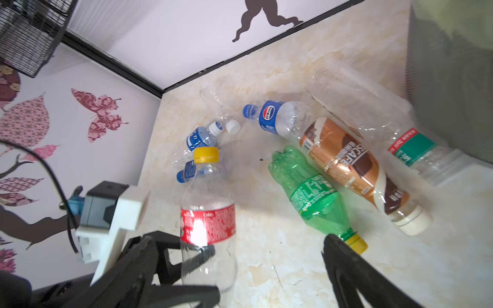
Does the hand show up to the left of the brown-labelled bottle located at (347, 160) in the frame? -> Yes
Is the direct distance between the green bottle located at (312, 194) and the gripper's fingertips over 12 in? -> No
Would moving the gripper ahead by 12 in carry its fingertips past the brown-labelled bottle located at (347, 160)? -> Yes
